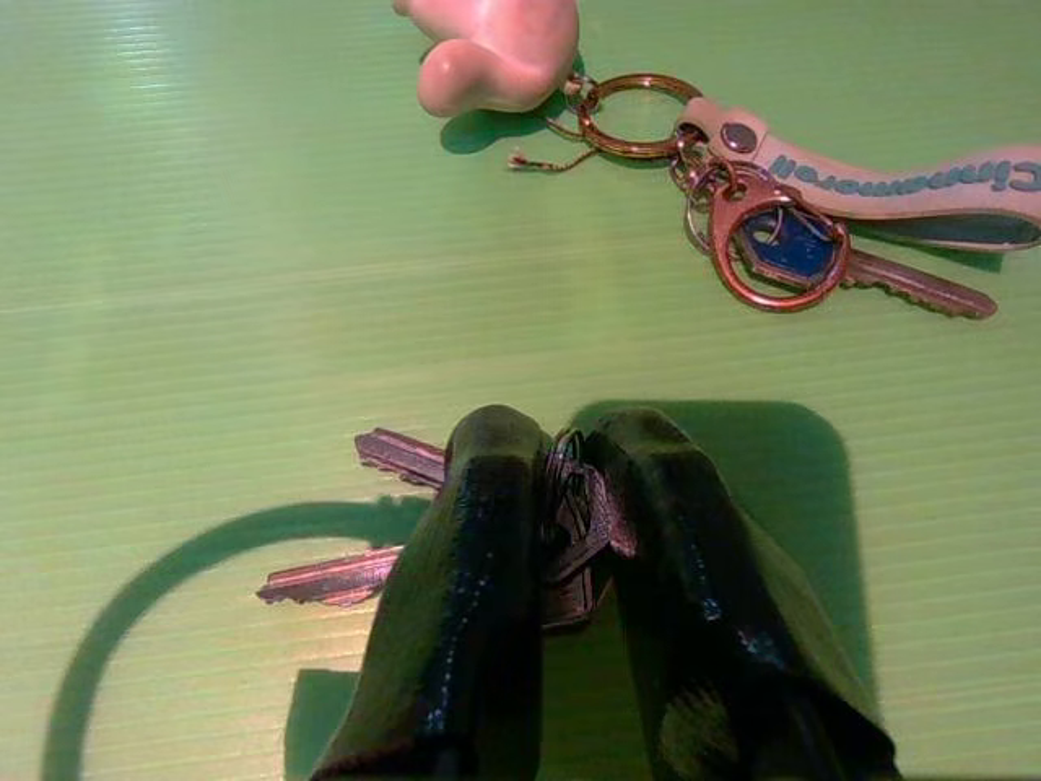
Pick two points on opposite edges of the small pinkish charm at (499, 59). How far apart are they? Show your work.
Physical size ≈ 3.0 cm
Edges: (423, 59), (573, 59)
Apparent size = 573 − 423 = 150 px
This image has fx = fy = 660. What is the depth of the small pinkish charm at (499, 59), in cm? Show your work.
Distance from the camera = focal length × physical size / apparent size = 660 × 3.0 / 150 = 13.2 cm
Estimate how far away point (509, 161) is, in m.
0.134
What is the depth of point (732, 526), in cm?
6.9
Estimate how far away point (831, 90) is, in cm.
14.2
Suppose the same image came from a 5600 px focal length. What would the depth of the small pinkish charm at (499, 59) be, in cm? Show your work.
Distance from the camera = focal length × physical size / apparent size = 5600 × 3.0 / 150 = 112.0 cm
